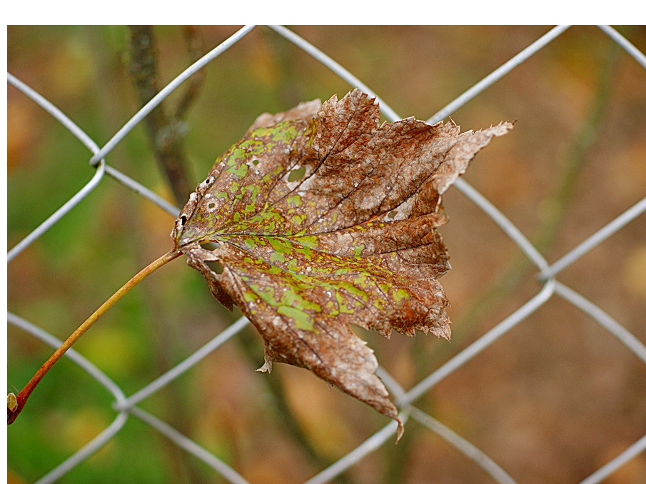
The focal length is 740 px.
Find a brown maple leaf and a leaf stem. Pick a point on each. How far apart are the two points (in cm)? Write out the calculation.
Brown maple leaf: pixel (330, 233), depth ≈ 19.6 cm
Leaf stem: pixel (78, 334), depth ≈ 18.4 cm
Difference in the image plane ≈ 6.7 cm
Depth difference = 19.6 - 18.4 = 1.2 cm
Total distance = √(difference in the image plane² + depth difference²) = √(6.7² + 1.2²) = 6.8 cm
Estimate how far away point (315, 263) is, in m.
0.19
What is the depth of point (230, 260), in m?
0.19
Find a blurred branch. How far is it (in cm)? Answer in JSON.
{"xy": [163, 120], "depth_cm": 24.1}
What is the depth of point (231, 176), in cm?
19.8
